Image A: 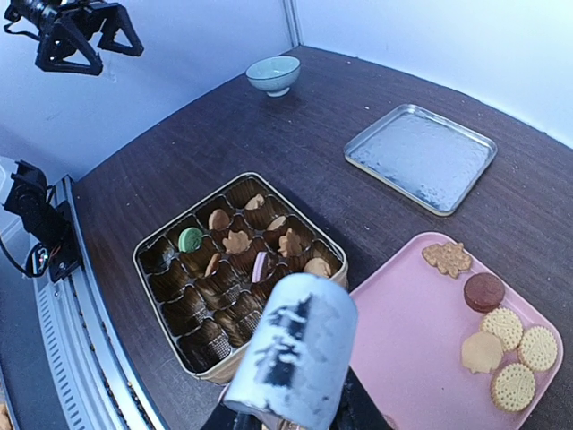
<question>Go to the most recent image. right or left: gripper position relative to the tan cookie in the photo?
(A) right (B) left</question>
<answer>B</answer>
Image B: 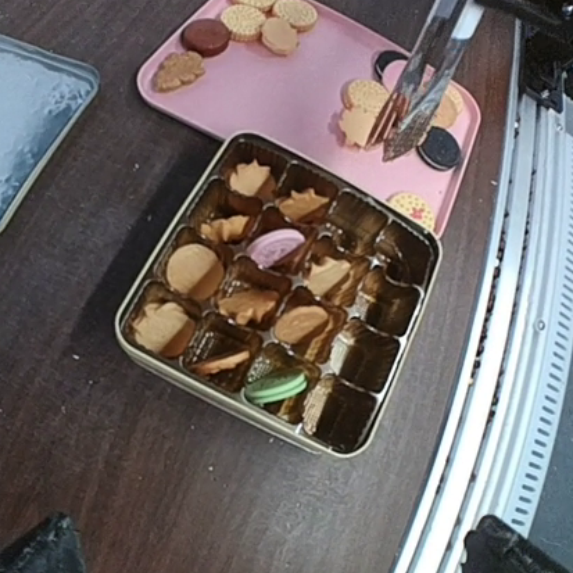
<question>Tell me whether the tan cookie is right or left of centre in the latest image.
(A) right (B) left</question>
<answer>B</answer>
